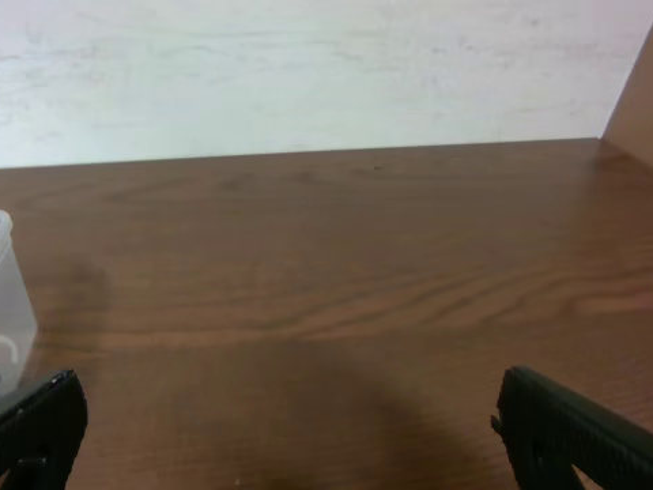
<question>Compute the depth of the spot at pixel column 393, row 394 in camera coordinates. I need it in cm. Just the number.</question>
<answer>29.5</answer>
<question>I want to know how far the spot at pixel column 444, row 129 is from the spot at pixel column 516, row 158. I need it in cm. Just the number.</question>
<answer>10.1</answer>
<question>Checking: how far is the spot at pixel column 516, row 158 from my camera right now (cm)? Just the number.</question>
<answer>61.2</answer>
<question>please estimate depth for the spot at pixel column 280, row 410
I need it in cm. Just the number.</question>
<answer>27.9</answer>
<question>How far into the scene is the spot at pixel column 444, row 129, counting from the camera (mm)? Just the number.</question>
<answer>627</answer>
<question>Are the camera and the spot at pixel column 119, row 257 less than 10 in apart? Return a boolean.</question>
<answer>False</answer>
